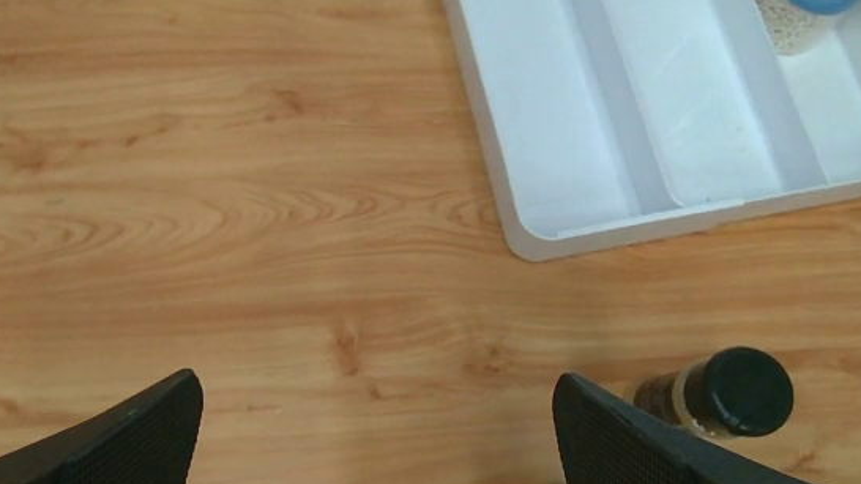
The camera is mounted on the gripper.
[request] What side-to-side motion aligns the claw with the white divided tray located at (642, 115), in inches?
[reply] For the fingers to line up with the white divided tray located at (642, 115), the hand should shift 6.8 in right.
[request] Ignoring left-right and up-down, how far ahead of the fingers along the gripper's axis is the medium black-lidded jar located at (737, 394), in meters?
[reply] To be level with the medium black-lidded jar located at (737, 394), the gripper must still advance 0.066 m.
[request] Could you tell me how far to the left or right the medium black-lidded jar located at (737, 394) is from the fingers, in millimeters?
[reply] The left/right displacement of the medium black-lidded jar located at (737, 394) relative to the tool tip is 159 mm right.
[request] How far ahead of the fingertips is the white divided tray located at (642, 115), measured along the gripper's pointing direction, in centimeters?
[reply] The approach-axis offset between the TCP and the white divided tray located at (642, 115) is 27.8 cm.
